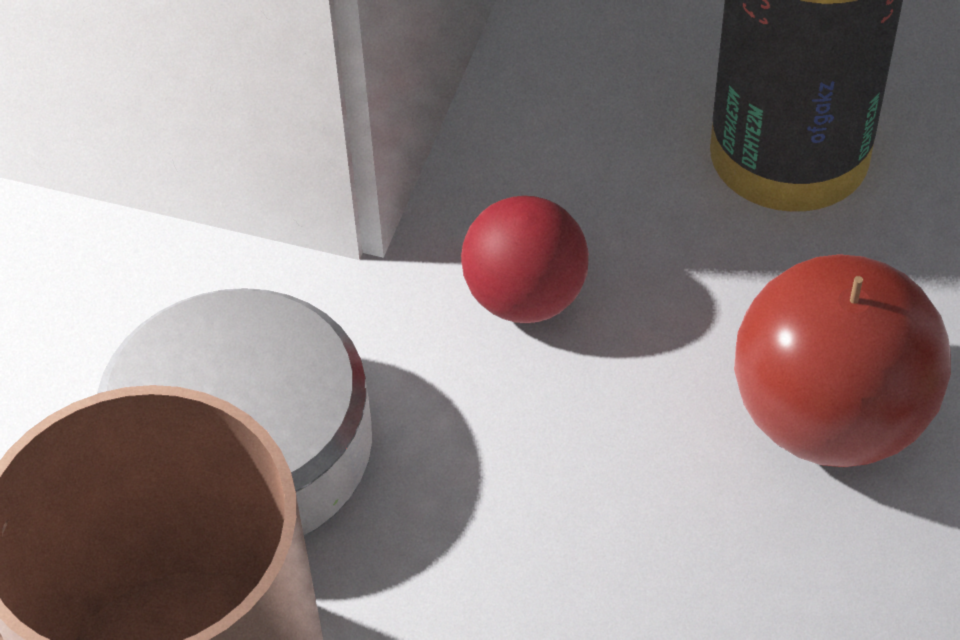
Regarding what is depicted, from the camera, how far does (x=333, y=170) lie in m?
0.65

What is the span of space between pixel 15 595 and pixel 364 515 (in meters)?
0.12

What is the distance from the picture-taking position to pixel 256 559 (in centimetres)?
58.5

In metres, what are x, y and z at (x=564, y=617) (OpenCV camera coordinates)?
(0.026, 0.091, 0.594)

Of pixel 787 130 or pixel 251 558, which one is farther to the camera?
pixel 787 130

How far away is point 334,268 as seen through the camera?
26.75 inches

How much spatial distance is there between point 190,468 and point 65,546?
0.04 metres

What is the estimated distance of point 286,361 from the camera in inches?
24.10

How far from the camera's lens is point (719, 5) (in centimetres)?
75.4

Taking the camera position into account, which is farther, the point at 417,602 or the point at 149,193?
the point at 149,193

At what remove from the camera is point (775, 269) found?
2.212 ft

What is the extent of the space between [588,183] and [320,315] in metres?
0.13

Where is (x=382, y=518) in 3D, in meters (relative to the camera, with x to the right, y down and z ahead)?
(-0.031, 0.063, 0.617)

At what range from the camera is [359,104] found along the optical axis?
0.62 meters

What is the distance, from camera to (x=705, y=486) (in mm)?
621

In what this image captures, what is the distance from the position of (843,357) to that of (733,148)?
0.411ft

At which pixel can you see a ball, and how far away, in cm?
(525, 259), 63.1 cm

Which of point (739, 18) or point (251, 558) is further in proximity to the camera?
point (739, 18)
